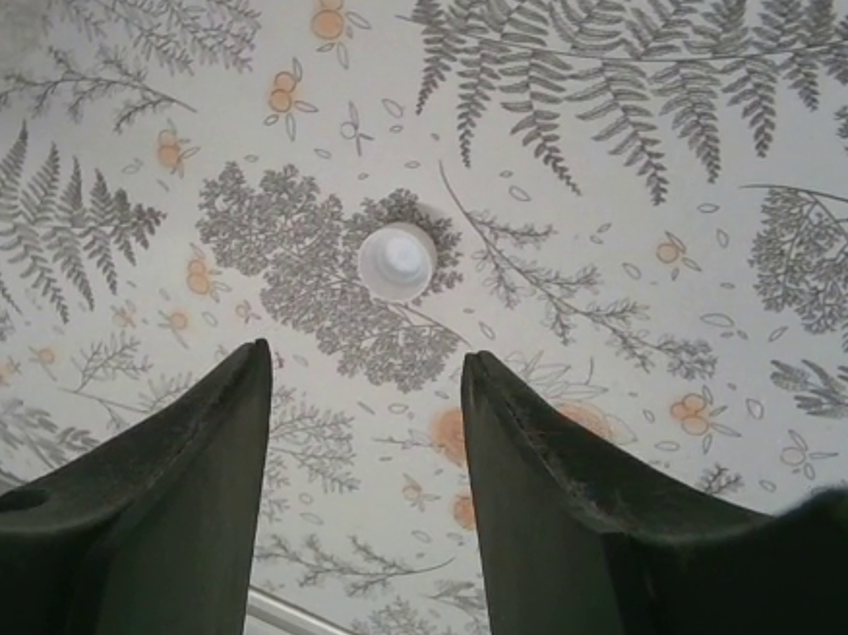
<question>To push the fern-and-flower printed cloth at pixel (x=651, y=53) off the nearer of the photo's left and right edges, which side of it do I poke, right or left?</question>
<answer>left</answer>
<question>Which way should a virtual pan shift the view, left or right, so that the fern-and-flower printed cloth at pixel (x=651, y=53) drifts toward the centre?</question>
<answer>right</answer>
